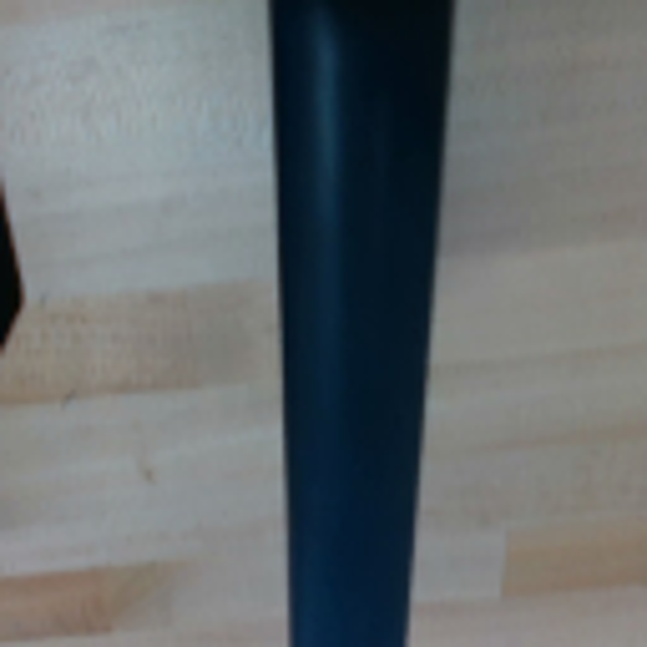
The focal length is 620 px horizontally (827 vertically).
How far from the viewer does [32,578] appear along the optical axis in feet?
0.934

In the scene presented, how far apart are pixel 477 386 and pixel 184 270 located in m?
0.117

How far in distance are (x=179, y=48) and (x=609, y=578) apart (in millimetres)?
253

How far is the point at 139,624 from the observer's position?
0.299 m

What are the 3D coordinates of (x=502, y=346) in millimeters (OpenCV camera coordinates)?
(68, 7, 237)

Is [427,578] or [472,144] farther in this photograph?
[427,578]

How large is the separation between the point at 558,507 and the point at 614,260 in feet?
0.300

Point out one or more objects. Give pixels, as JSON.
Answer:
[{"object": "book", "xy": [361, 331]}]

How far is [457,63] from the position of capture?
19.4 cm

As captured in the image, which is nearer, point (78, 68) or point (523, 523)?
point (78, 68)

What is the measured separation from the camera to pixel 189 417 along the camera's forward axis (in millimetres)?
249

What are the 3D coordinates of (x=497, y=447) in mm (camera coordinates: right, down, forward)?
(71, 39, 258)

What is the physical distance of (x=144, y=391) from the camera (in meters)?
0.243

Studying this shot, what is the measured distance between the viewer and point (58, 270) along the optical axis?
0.220 meters

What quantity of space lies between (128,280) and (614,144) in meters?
0.168

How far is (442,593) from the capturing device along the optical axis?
29.4cm

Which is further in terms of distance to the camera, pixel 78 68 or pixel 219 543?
pixel 219 543

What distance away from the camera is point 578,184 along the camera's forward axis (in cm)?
21.1
